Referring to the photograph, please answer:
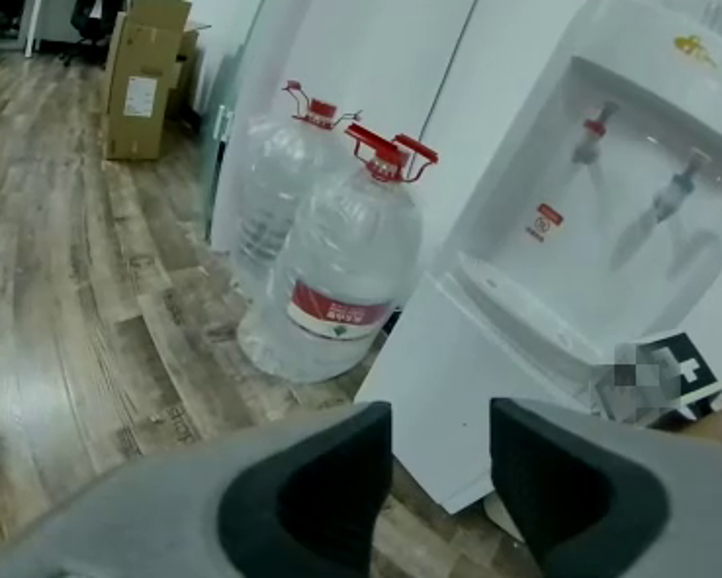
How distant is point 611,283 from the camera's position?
268mm

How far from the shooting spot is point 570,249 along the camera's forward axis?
297 millimetres

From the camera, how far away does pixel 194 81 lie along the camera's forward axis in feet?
5.079

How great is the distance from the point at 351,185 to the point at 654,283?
46.7cm

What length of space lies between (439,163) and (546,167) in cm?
38.0

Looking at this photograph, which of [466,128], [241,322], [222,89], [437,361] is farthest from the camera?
[222,89]

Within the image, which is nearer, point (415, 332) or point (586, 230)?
point (586, 230)

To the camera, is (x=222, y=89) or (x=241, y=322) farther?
(x=222, y=89)

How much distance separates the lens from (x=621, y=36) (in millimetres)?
166

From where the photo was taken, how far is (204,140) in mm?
1328

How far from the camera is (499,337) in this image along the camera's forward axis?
357 mm

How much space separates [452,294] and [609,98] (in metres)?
0.323

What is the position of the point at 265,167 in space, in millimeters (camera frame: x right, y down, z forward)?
(-223, -264, 640)

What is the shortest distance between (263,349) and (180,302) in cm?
25.7

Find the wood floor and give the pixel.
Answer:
(55, 275)

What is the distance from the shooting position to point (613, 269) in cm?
26.3

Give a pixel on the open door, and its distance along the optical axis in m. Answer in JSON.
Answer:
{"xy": [458, 390], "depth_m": 0.429}

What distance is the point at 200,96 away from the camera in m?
1.519

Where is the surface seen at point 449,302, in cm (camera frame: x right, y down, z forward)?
(12.4, 2.1, 40.6)
